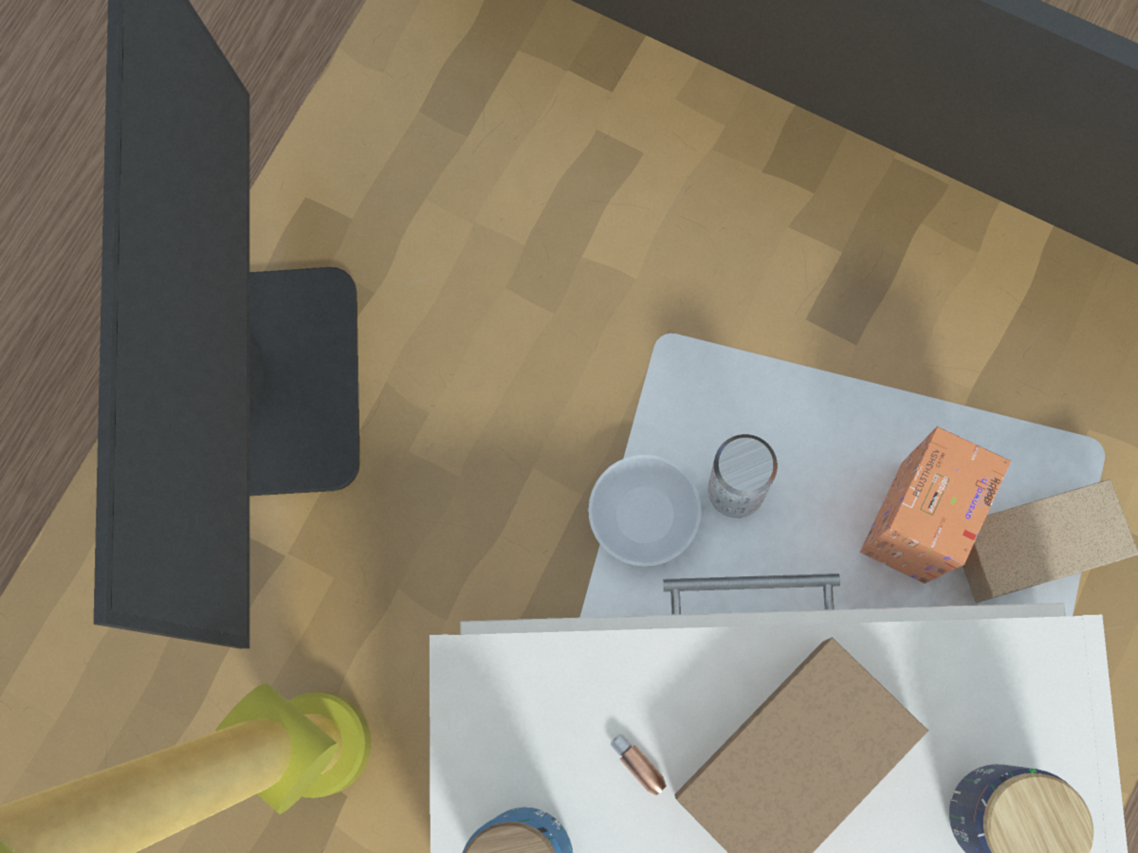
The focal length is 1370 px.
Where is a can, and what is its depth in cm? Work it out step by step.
Location: (742, 475)
Edges: (713, 462), (768, 489)
Size in the image = √((768 − 713)² + (489 − 462)²) = 61 px
Physical size ≈ 5.1 cm
Depth = focal length × physical size ÷ size in the image = 1370 × 5.1 ÷ 61 = 114.5 cm
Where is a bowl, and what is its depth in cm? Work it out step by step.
Location: (645, 510)
Edges: (589, 510), (701, 510)
Size in the image = 701 − 589 = 112 px
Physical size ≈ 10.2 cm
Depth = focal length × physical size ÷ size in the image = 1370 × 10.2 ÷ 112 = 124.8 cm
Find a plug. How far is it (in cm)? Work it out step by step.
Location: (638, 765)
Edges: (614, 737), (661, 791)
Size in the image = √((661 − 614)² + (791 − 737)²) = 72 px
Physical size ≈ 5.3 cm
Depth = focal length × physical size ÷ size in the image = 1370 × 5.3 ÷ 72 = 100.8 cm
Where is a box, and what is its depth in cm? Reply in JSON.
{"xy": [935, 506], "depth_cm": 109.3}
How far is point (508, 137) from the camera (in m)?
1.355
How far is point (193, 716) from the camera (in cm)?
125.6
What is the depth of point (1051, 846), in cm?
91.9
